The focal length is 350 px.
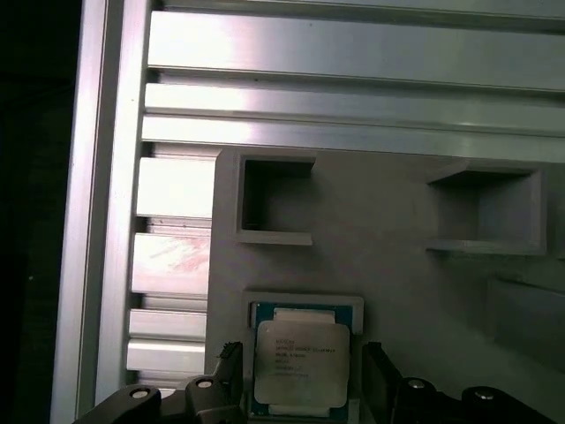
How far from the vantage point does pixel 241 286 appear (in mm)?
176

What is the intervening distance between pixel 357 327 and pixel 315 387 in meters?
0.03

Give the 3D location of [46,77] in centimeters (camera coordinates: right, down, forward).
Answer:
(-69.3, -41.1, 101.9)

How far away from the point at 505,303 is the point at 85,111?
23.3cm

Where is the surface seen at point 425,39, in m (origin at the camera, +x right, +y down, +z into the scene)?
(0.078, -0.096, 0.187)

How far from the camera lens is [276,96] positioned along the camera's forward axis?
187mm

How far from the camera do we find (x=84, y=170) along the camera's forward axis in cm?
18.3

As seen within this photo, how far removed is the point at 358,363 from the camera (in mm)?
161

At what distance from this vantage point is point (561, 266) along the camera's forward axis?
6.98 inches

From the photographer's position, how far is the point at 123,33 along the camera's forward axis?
0.19 m

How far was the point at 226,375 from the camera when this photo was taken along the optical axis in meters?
0.12

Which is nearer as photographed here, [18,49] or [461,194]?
[461,194]

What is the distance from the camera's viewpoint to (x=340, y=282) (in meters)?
0.18

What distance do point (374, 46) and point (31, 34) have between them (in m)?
1.23

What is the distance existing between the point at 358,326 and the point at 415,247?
0.05 m

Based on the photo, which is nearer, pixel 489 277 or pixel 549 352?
pixel 549 352

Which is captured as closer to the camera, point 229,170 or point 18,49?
point 229,170

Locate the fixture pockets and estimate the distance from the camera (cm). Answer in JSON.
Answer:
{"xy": [274, 199], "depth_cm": 17.9}
